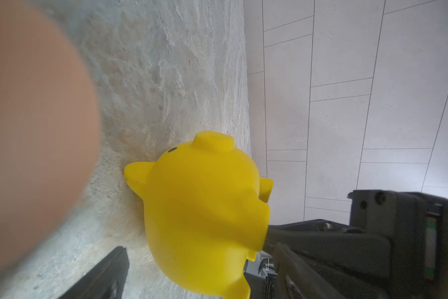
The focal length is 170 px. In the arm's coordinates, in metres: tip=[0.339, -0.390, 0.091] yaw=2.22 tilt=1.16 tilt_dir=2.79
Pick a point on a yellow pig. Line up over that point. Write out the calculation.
Yellow pig: at (203, 211)
Going straight down, the gripper lands at: (168, 242)
Offset right in the picture ≈ 0.005 m
Offset up in the picture ≈ 0.020 m
Picture right, in the arm's axes = (cos(yaw), sin(yaw)) = (cos(2.22), sin(2.22)) = (-0.605, 0.797)
Picture up, in the arm's axes = (-sin(yaw), cos(yaw)) = (-0.797, -0.605)
Move = offset right × picture right + offset up × picture up = 0.005 × (-0.605, 0.797) + 0.020 × (-0.797, -0.605) = (-0.019, -0.008) m
Target = tip + move = (0.339, -0.390) + (-0.019, -0.008) = (0.320, -0.398) m
Length of the move = √((-0.019)² + (-0.008)²) = 0.021 m
Lined up before moving (within 0.02 m)? 0.021 ≥ 0.02, so no
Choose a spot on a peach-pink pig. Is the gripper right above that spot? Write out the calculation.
Peach-pink pig: at (28, 143)
Going straight down, the gripper lands at: (168, 242)
Offset right in the picture ≈ -0.053 m
Offset up in the picture ≈ 0.056 m
Picture right, in the arm's axes = (cos(yaw), sin(yaw)) = (cos(2.22), sin(2.22)) = (-0.605, 0.797)
Picture up, in the arm's axes = (-sin(yaw), cos(yaw)) = (-0.797, -0.605)
Move = offset right × picture right + offset up × picture up = -0.053 × (-0.605, 0.797) + 0.056 × (-0.797, -0.605) = (-0.013, -0.076) m
Target = tip + move = (0.339, -0.390) + (-0.013, -0.076) = (0.326, -0.466) m
Length of the move = √((-0.013)² + (-0.076)²) = 0.077 m
Lined up (within 0.02 m)? 0.077 ≥ 0.02, so no
